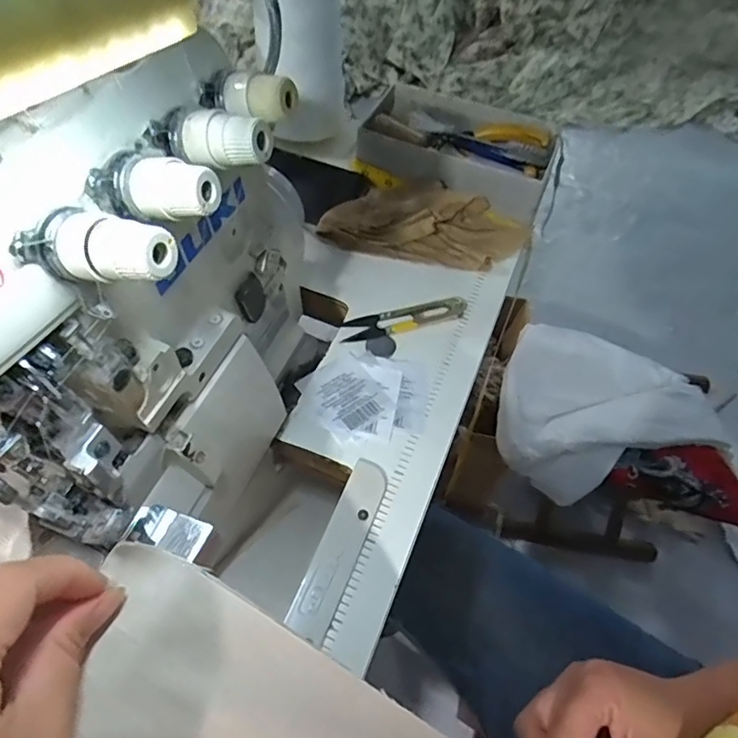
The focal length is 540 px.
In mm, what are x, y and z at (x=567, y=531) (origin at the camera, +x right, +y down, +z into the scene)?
(419, 342, 1139)

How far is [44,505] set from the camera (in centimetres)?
22.0

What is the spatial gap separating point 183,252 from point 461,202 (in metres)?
0.292

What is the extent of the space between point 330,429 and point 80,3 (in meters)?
0.289

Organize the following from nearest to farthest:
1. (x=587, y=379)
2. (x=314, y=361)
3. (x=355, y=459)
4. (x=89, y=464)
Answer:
(x=89, y=464) < (x=355, y=459) < (x=314, y=361) < (x=587, y=379)

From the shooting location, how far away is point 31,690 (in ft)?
0.561

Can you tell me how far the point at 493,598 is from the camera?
0.504 meters

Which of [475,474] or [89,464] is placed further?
[475,474]

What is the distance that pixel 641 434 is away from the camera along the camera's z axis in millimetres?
900

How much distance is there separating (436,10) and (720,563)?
1.894 meters

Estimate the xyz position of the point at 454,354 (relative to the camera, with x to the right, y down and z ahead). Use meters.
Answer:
(0.067, -0.011, 0.421)

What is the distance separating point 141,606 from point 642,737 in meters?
0.273

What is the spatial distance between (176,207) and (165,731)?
0.193 metres

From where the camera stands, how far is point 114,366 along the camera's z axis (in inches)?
8.47

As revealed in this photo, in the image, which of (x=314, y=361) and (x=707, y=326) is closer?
(x=314, y=361)

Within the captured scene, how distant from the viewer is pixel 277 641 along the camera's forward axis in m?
0.231

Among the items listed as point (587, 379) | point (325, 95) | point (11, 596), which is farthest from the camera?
point (587, 379)

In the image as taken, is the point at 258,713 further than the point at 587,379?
No

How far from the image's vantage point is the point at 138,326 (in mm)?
240

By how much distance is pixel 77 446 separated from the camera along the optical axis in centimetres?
21.5

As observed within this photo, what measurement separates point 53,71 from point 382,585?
0.291 meters

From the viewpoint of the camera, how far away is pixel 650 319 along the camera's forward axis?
1.546 meters

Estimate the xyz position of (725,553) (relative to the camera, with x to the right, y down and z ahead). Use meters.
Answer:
(0.750, 0.388, 1.137)
